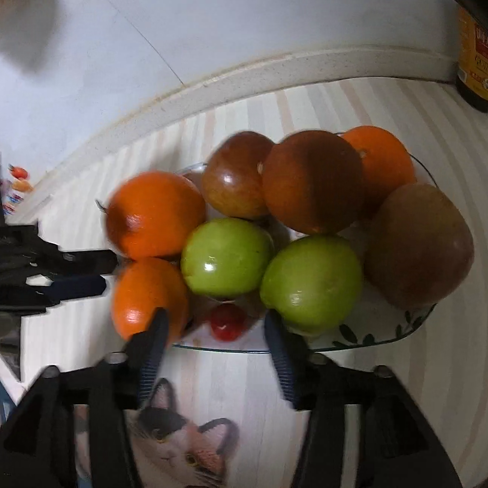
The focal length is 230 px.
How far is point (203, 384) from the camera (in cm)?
16.7
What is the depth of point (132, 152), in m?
0.32
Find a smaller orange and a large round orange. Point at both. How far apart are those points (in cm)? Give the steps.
Smaller orange: pixel (149, 284), depth ~ 13.4 cm
Large round orange: pixel (153, 213), depth ~ 14.9 cm
Offset in the image plane ~ 4.5 cm
Depth offset = 14.9 - 13.4 = 1.5 cm
Total distance = sqrt(offset in the image plane**2 + depth offset**2) = sqrt(4.5**2 + 1.5**2) = 4.7 cm
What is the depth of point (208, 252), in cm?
13.4
